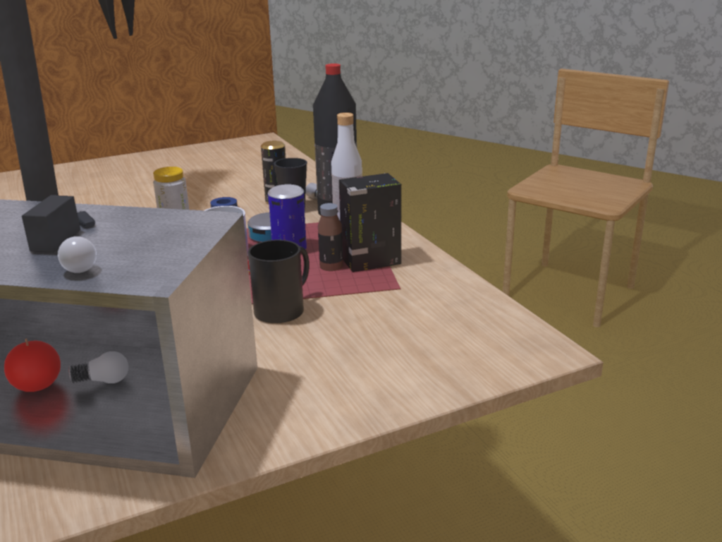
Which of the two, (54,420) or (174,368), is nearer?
(174,368)

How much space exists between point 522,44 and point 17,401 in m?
4.235

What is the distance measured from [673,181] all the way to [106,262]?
13.226 feet

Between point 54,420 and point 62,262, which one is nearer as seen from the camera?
point 62,262

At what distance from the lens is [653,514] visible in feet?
6.531

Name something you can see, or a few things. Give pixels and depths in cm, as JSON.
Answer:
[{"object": "bulb", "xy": [101, 369], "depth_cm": 101.3}, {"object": "bottle", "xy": [330, 238], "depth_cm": 134.3}]

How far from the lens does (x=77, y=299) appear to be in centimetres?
80.8

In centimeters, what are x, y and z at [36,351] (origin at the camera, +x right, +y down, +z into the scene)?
(-42.8, 10.6, 99.9)

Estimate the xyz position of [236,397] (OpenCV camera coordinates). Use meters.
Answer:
(-0.166, 0.169, 1.014)

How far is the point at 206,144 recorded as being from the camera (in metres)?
2.117

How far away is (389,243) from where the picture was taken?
136.4cm

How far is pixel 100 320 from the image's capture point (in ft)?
3.650

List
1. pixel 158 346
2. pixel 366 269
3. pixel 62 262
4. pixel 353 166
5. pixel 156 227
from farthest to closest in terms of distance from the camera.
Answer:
pixel 353 166, pixel 366 269, pixel 158 346, pixel 156 227, pixel 62 262

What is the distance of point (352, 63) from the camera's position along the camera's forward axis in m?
5.474

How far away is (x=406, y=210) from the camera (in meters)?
3.965

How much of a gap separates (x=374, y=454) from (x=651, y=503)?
0.771 m

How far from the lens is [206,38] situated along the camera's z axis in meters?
2.021

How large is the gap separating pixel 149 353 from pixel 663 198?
11.650 feet
